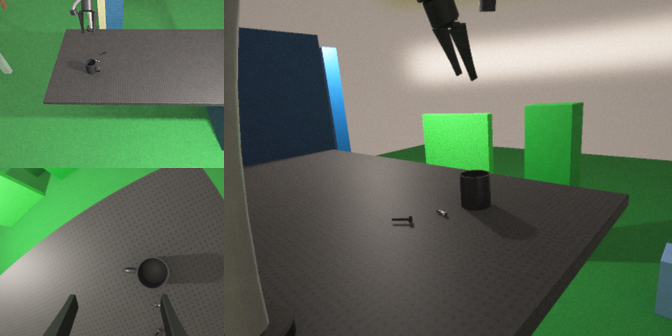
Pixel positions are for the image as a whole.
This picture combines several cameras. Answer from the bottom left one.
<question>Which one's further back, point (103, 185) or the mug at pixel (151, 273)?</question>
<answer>point (103, 185)</answer>
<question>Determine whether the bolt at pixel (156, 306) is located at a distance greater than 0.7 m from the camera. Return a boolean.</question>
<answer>false</answer>
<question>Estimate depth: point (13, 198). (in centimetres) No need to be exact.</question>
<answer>134</answer>
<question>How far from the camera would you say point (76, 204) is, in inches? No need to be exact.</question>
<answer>57</answer>
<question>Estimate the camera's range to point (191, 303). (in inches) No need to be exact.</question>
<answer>14</answer>
